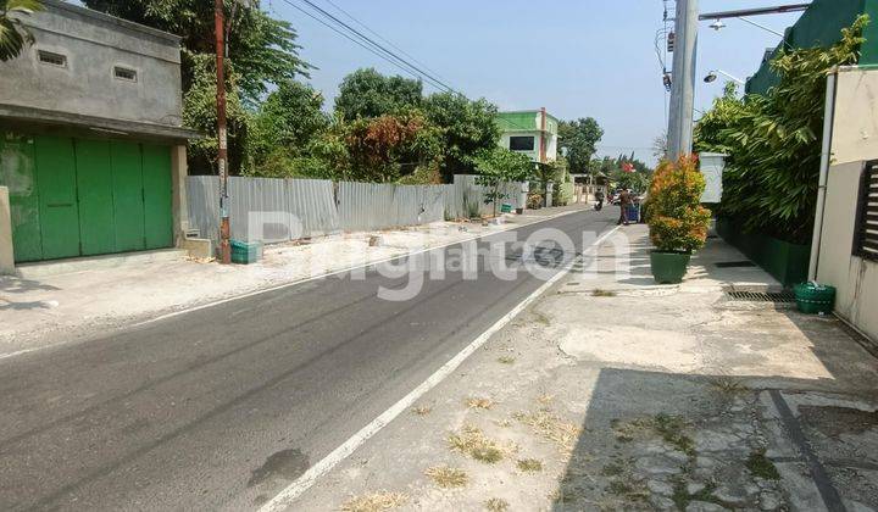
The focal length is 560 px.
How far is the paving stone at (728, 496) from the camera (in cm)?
348.4
